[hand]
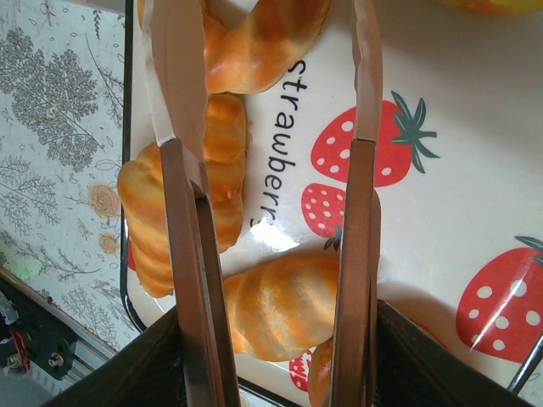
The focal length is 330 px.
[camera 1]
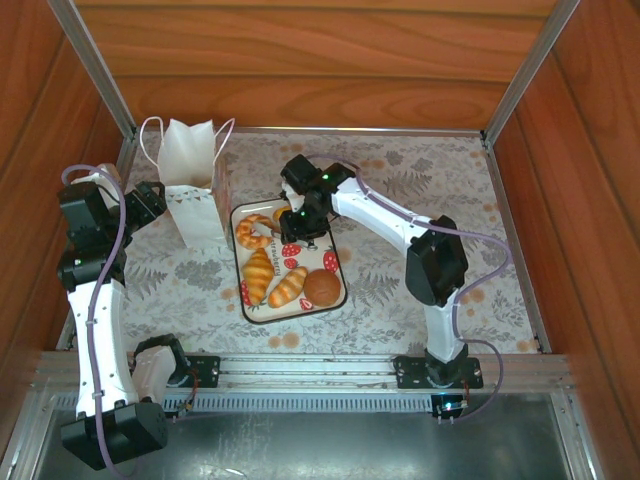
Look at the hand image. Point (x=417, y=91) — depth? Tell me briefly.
The depth is 162 millimetres.
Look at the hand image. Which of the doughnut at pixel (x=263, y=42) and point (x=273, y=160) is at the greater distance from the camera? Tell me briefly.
That would be point (x=273, y=160).
